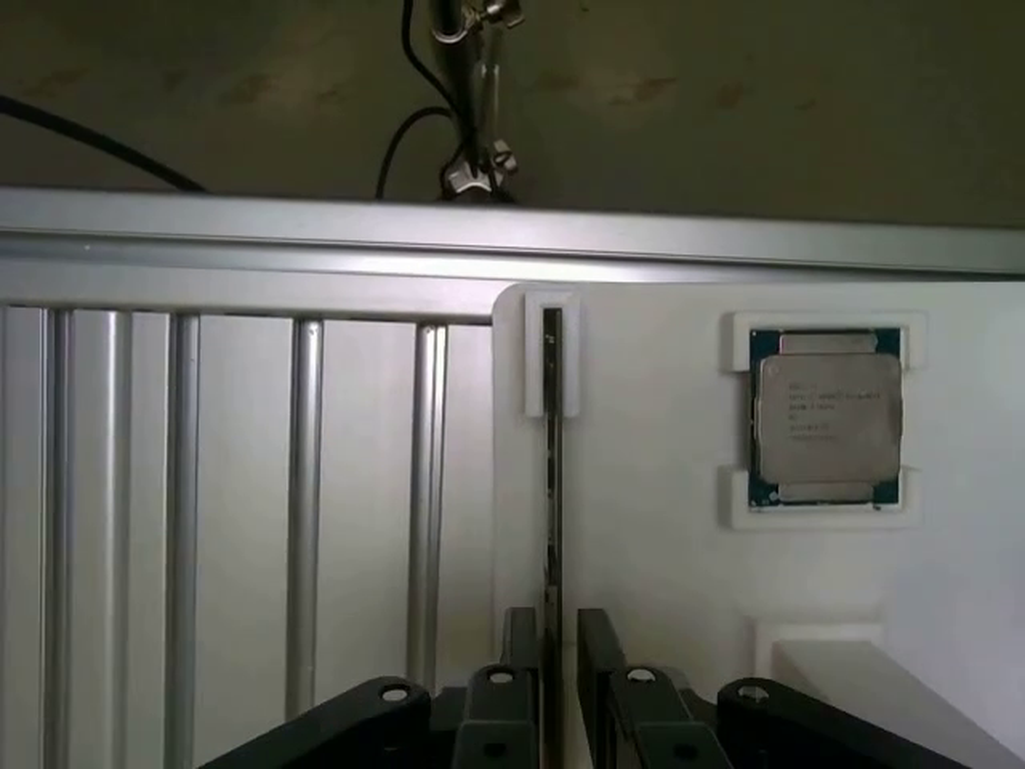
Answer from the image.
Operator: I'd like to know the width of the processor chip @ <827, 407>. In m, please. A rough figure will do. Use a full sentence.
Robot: The processor chip @ <827, 407> measures 0.04m across.
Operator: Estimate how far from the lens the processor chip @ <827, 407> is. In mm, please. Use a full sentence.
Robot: The processor chip @ <827, 407> sits 181mm from the camera.
